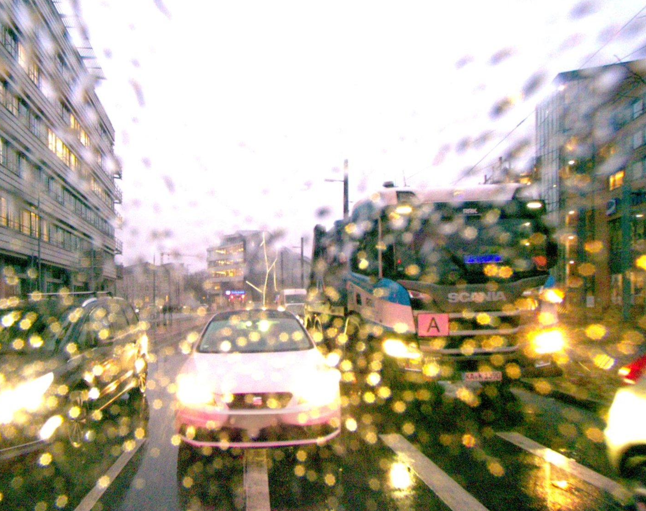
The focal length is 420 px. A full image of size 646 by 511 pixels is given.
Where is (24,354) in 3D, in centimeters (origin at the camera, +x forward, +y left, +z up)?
(519, 429, -139)

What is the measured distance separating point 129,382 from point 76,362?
1.69 metres

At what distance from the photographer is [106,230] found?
137 feet

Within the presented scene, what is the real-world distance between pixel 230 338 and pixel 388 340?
7.40 ft

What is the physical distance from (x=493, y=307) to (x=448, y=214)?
132 centimetres

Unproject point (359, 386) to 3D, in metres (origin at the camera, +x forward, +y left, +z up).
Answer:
(6.97, -0.56, -2.17)

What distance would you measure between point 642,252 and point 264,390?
185 feet

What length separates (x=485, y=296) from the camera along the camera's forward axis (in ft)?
19.2

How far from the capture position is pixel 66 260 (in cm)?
2838

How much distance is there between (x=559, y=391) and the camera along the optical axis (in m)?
5.63

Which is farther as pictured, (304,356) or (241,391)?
(304,356)

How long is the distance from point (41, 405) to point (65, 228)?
100 ft

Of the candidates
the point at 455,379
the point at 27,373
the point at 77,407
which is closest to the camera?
the point at 27,373

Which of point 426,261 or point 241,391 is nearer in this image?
point 241,391

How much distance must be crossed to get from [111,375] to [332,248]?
234 inches

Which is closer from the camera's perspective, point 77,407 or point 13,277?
point 77,407

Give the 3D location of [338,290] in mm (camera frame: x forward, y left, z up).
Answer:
(9644, -277, -811)

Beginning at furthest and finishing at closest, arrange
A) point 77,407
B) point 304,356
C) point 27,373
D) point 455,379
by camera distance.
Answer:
point 455,379 → point 304,356 → point 77,407 → point 27,373

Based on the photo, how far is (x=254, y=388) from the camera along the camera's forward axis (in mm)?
3993

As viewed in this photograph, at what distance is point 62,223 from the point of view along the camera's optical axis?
2855cm

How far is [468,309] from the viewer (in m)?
5.77

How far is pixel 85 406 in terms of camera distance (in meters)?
4.14

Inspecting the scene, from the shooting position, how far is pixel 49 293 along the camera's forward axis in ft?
92.6
